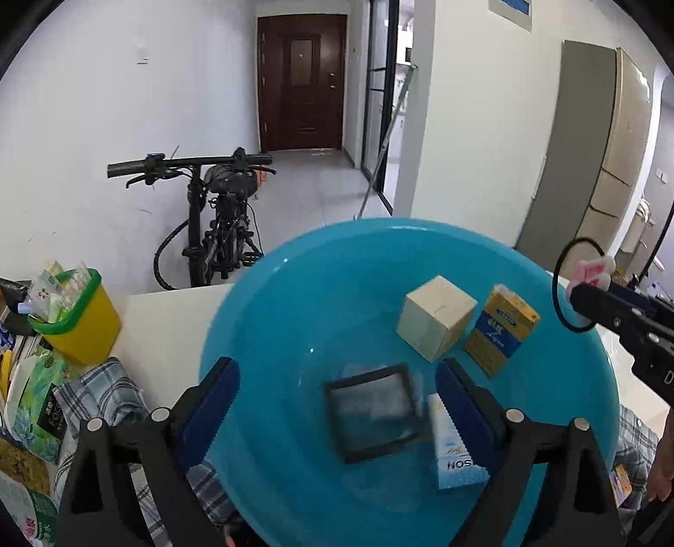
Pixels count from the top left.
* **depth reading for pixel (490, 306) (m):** 0.23
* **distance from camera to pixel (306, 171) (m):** 2.91
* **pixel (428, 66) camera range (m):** 0.96
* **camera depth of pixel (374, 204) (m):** 2.25
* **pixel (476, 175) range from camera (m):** 1.34
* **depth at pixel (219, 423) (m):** 0.08
